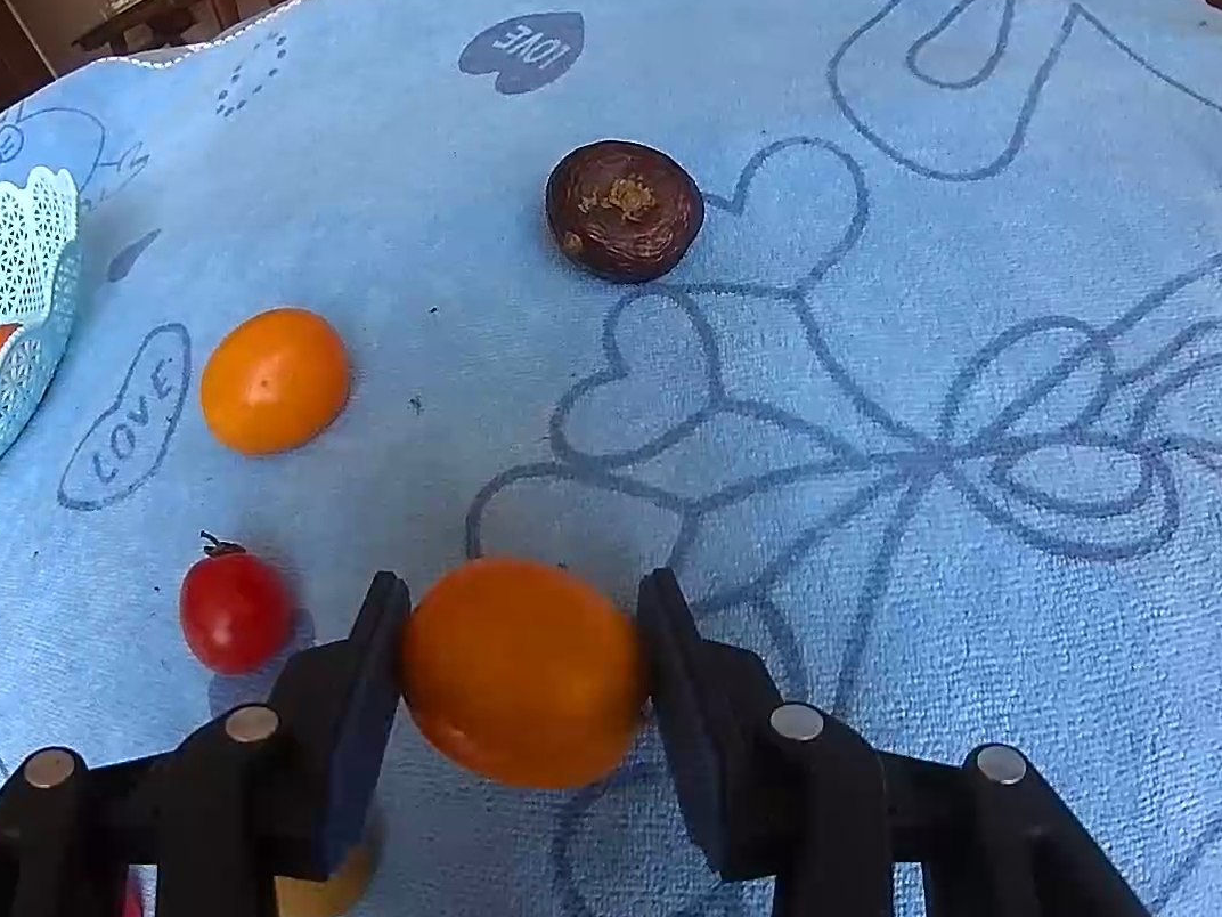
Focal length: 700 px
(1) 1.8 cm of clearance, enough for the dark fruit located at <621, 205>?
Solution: no
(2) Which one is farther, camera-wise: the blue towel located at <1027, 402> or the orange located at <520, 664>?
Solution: blue towel
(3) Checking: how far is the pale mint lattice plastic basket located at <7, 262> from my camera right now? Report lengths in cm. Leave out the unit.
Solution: 32.2
